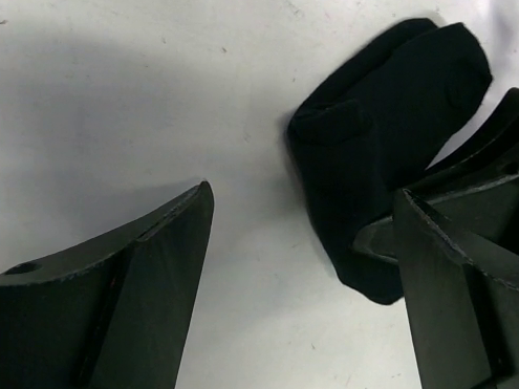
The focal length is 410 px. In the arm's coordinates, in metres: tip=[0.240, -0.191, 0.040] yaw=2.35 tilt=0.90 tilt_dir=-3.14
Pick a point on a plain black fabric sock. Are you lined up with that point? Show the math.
Plain black fabric sock: at (367, 132)
Spot straight below the gripper: (253, 173)
Offset right in the picture ≈ 0.040 m
Offset up in the picture ≈ 0.017 m
Picture right, in the arm's axes = (cos(yaw), sin(yaw)) = (cos(2.35), sin(2.35)) = (-0.703, 0.711)
Picture up, in the arm's axes = (-sin(yaw), cos(yaw)) = (-0.711, -0.703)
Move = offset right × picture right + offset up × picture up = 0.040 × (-0.703, 0.711) + 0.017 × (-0.711, -0.703) = (-0.040, 0.016) m
Target = tip + move = (0.240, -0.191) + (-0.040, 0.016) = (0.200, -0.175) m
Distance to move = √((-0.040)² + 0.016²) = 0.043 m
Lined up (within 0.02 m)? 0.043 ≥ 0.02, so no
